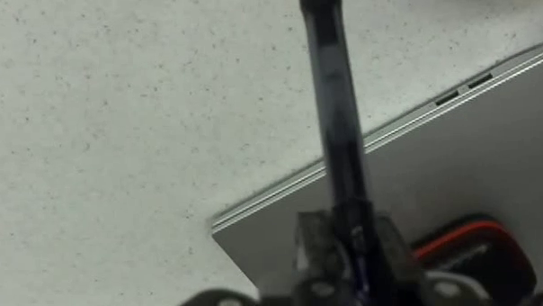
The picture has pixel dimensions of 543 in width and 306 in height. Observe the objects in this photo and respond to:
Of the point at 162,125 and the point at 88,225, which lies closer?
the point at 162,125

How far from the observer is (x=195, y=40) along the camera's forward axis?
369mm

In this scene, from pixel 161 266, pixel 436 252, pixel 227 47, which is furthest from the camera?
pixel 161 266

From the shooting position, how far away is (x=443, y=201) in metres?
0.416

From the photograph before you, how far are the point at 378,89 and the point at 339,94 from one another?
22.7cm

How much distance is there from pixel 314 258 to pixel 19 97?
28.5 centimetres

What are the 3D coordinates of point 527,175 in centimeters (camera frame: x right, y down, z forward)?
(15.3, 1.4, 41.0)

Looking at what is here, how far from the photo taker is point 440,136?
1.284 feet

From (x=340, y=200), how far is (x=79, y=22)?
0.789 feet

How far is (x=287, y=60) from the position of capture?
1.243ft

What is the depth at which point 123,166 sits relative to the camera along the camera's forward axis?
16.12 inches

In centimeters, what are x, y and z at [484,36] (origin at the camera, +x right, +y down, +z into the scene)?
(11.7, -6.4, 38.0)

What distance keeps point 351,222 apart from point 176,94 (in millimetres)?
240

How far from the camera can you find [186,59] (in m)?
0.374

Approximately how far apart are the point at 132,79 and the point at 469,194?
0.216 m

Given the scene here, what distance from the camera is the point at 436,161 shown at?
400 millimetres

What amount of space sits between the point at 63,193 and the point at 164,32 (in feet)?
0.429

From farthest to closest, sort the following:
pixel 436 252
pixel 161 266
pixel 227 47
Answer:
1. pixel 161 266
2. pixel 436 252
3. pixel 227 47

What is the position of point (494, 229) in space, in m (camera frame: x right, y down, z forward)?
(0.132, 0.046, 0.403)

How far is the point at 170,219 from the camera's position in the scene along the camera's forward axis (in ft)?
1.429

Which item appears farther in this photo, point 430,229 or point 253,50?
point 430,229

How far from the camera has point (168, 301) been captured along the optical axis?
47.7 centimetres
